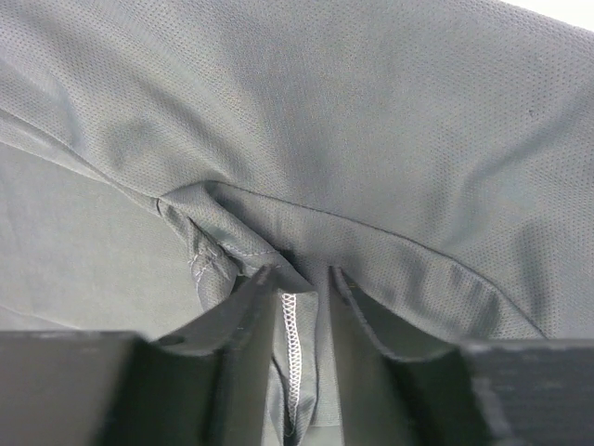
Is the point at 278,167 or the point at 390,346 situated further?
the point at 278,167

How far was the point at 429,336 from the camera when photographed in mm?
77

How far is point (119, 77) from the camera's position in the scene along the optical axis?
14.3 centimetres

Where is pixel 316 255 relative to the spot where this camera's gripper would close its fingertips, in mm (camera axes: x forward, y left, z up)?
(18, -7, 6)

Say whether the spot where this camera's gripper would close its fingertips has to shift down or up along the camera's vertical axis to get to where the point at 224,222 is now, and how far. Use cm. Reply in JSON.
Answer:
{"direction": "up", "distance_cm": 2.1}

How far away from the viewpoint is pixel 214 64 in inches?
5.29

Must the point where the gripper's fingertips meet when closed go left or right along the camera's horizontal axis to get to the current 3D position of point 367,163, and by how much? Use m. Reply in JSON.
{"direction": "right", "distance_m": 0.026}

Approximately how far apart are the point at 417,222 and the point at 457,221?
0.016 metres

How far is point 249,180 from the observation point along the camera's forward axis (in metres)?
0.156

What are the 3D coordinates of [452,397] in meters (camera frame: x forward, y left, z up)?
(0.034, -0.014, -0.016)

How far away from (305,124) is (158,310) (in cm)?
13.5

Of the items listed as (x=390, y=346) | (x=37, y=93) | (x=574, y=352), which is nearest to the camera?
(x=574, y=352)

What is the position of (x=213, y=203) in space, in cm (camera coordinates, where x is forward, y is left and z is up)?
(15.9, 4.0, 1.1)

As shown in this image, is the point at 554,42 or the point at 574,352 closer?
the point at 574,352

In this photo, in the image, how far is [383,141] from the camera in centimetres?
13.9

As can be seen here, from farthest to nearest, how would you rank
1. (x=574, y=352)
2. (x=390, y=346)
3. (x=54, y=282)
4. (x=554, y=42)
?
(x=54, y=282)
(x=554, y=42)
(x=390, y=346)
(x=574, y=352)

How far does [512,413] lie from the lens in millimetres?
29

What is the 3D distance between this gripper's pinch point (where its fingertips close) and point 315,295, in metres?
0.025

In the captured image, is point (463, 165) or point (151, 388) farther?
point (463, 165)

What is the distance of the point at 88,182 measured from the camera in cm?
17.4

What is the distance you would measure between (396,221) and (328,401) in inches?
4.74

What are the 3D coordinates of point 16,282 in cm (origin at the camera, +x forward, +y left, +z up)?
(21.7, 17.3, -3.3)

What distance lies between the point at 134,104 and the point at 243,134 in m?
0.045

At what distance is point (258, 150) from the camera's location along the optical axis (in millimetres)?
149

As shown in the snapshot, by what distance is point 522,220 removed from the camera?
14.4 centimetres

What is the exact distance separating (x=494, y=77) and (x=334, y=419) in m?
0.193

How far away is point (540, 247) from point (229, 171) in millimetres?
132
